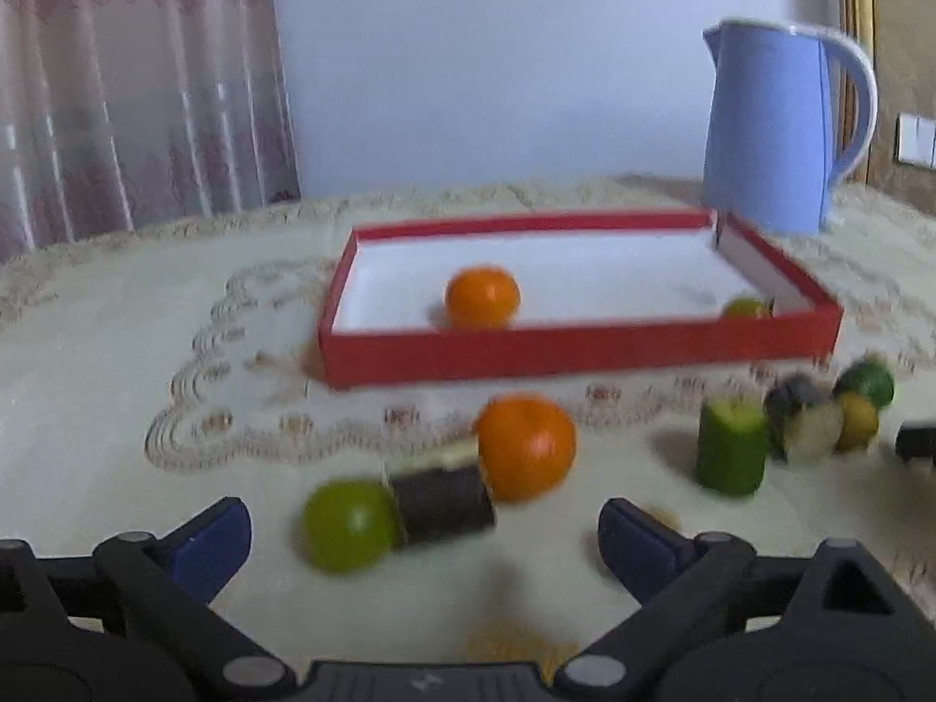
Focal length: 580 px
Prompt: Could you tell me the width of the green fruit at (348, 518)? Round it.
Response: 3 centimeters.

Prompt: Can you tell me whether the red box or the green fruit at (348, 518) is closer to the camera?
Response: The green fruit.

